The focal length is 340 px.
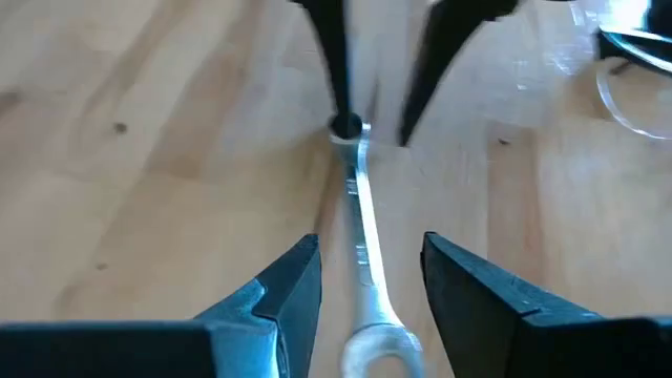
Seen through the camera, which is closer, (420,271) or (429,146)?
(420,271)

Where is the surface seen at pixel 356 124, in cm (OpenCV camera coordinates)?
(0.8, -3.8, 19.5)

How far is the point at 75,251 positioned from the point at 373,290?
0.132 m

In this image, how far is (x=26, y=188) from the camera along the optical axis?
15.7 cm

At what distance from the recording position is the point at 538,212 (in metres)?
0.182

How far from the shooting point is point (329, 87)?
0.206 metres

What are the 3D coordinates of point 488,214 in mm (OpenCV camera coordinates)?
(77, 13, 178)

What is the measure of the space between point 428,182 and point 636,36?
0.167 m

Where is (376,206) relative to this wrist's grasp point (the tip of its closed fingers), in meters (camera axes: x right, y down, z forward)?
(0.007, -0.010, 0.064)

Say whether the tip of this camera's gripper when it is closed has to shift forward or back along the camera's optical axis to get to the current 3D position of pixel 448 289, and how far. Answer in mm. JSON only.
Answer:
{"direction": "back", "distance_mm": 25}

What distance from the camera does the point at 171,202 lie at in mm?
162

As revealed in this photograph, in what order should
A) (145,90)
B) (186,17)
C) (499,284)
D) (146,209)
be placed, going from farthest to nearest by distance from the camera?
(186,17), (145,90), (146,209), (499,284)

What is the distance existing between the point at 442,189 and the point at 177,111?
150 mm

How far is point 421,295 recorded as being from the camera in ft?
0.510

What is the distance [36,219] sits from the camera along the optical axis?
151 millimetres

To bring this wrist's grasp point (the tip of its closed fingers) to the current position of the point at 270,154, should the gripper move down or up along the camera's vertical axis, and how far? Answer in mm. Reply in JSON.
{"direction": "up", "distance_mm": 37}

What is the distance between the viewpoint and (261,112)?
0.629ft

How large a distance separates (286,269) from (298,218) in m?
0.088

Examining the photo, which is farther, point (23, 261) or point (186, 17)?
point (186, 17)

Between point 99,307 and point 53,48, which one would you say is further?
point 53,48

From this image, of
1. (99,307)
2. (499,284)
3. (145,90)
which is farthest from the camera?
(145,90)

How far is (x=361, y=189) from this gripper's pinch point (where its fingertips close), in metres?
0.070

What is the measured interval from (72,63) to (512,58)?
277 mm

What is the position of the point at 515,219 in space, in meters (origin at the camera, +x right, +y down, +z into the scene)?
(0.091, 0.016, 0.178)

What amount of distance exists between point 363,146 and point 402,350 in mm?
103

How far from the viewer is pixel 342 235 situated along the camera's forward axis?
0.539 feet

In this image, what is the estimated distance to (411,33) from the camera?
0.777 feet
